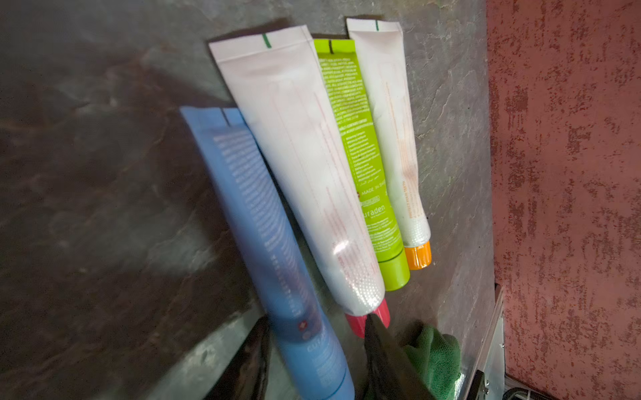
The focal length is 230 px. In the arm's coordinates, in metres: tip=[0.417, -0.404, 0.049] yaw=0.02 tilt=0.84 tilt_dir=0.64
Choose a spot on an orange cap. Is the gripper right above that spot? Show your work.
Orange cap: pixel (419, 254)
Spot straight below the gripper: (312, 321)
Error right in the image: about 0.108 m
Error up in the image: about 0.008 m
Image right, in the arm's axes = (cos(yaw), sin(yaw)) = (cos(0.02), sin(0.02)) = (1.000, 0.020)
Image up, in the arm's axes = (-sin(yaw), cos(yaw)) = (-0.020, 1.000)
Move = error right * image right + error up * image up = 0.108 * (1.000, 0.020) + 0.008 * (-0.020, 1.000) = (0.108, 0.010) m
Goal = tip + move = (0.417, -0.404) + (0.108, 0.010) = (0.525, -0.394) m
Distance to move = sqrt(0.108^2 + 0.010^2) = 0.108 m
Lined up (within 0.02 m)? 0.108 >= 0.02, so no
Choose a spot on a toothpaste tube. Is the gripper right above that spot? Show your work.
Toothpaste tube: pixel (337, 52)
Spot straight below the gripper: (312, 321)
Error right in the image: about 0.035 m
Error up in the image: about 0.130 m
Image right, in the arm's axes = (cos(yaw), sin(yaw)) = (cos(0.02), sin(0.02)) = (1.000, 0.020)
Image up, in the arm's axes = (-sin(yaw), cos(yaw)) = (-0.020, 1.000)
Move = error right * image right + error up * image up = 0.035 * (1.000, 0.020) + 0.130 * (-0.020, 1.000) = (0.032, 0.131) m
Goal = tip + move = (0.417, -0.404) + (0.032, 0.131) = (0.449, -0.273) m
Distance to move = sqrt(0.032^2 + 0.131^2) = 0.135 m
Lined up (within 0.02 m)? 0.135 >= 0.02, so no
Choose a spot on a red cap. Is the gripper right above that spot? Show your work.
Red cap: pixel (357, 321)
Spot straight below the gripper: (312, 321)
Error right in the image: about 0.042 m
Error up in the image: about -0.019 m
Image right, in the arm's axes = (cos(yaw), sin(yaw)) = (cos(0.02), sin(0.02)) = (1.000, 0.020)
Image up, in the arm's axes = (-sin(yaw), cos(yaw)) = (-0.020, 1.000)
Move = error right * image right + error up * image up = 0.042 * (1.000, 0.020) + (-0.019) * (-0.020, 1.000) = (0.042, -0.018) m
Goal = tip + move = (0.417, -0.404) + (0.042, -0.018) = (0.459, -0.422) m
Distance to move = sqrt(0.042^2 + (-0.018)^2) = 0.046 m
Lined up (within 0.02 m)? 0.046 >= 0.02, so no
